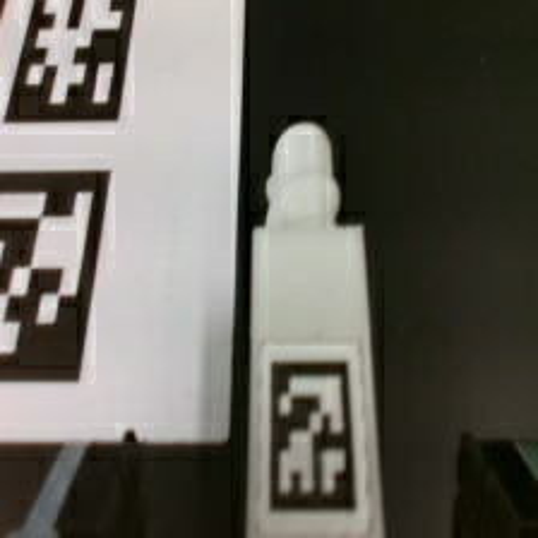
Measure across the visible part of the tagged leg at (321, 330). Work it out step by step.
True span ≈ 3.0 cm
Edge pixels: (250, 330), (368, 330)
Apparent span = 368 − 250 = 118 px
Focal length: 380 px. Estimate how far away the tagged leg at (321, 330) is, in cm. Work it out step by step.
Distance from the camera = focal length × true span ÷ apparent span = 380 × 3.0 ÷ 118 = 9.7 cm
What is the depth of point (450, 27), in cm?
16.7
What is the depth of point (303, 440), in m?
0.09
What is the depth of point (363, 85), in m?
0.16
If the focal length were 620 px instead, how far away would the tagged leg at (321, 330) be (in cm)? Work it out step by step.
Distance from the camera = focal length × true span ÷ apparent span = 620 × 3.0 ÷ 118 = 15.8 cm
